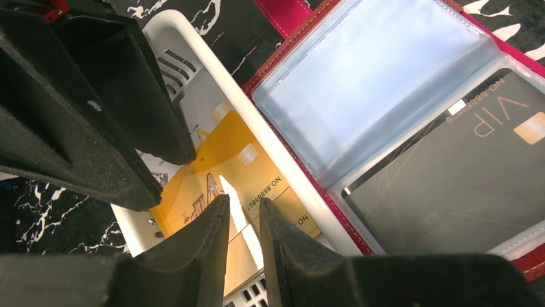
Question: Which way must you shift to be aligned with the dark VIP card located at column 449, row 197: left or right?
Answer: Right.

